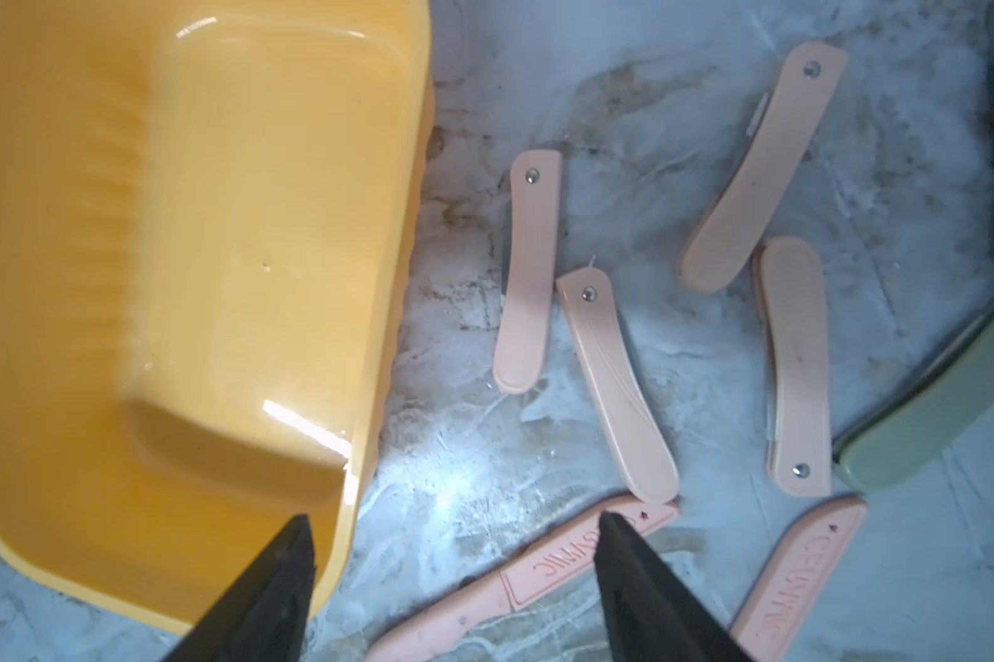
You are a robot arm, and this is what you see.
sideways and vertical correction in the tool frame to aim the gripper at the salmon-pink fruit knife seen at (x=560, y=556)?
right: 45 mm, then down: 96 mm
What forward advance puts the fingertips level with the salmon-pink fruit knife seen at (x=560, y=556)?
60 mm
